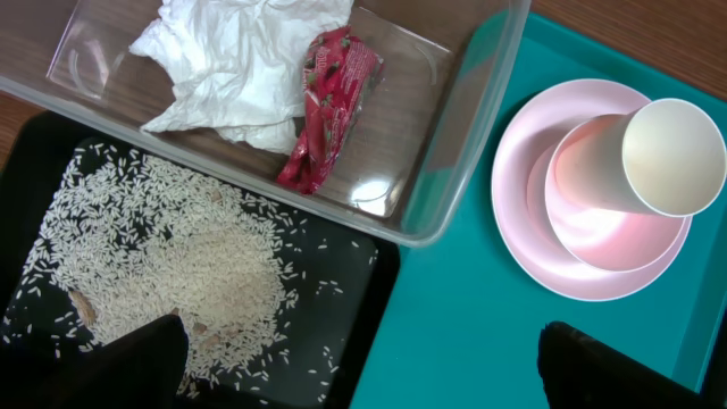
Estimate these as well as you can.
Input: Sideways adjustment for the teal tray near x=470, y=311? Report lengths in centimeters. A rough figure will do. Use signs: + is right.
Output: 9
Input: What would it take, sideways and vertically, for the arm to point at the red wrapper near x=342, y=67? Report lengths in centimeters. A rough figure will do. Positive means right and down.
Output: (-2, -5)
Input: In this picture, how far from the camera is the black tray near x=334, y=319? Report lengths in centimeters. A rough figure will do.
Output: 30
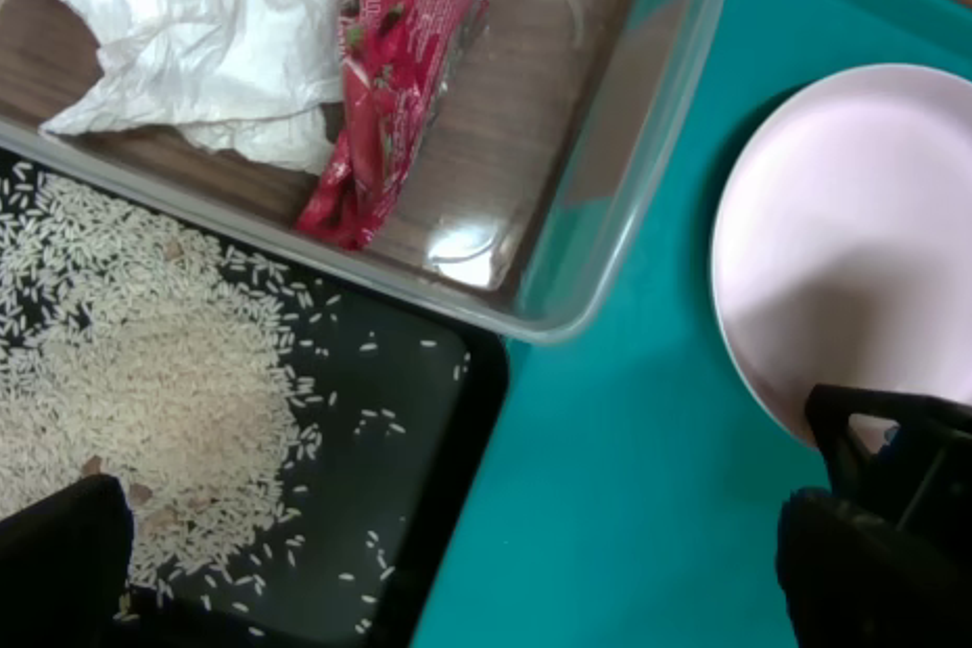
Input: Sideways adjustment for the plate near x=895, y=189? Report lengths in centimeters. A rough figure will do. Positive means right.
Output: 21
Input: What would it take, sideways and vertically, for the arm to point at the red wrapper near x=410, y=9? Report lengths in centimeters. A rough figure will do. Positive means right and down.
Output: (-2, -5)
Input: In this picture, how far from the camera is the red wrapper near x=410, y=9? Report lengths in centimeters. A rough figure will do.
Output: 26
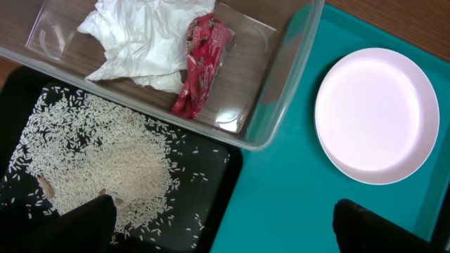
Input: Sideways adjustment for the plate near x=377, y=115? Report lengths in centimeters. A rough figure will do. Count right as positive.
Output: 22
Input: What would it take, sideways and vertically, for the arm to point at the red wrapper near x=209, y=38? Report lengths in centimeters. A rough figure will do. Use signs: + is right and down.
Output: (-2, -5)
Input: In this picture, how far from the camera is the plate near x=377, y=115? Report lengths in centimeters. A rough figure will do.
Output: 33
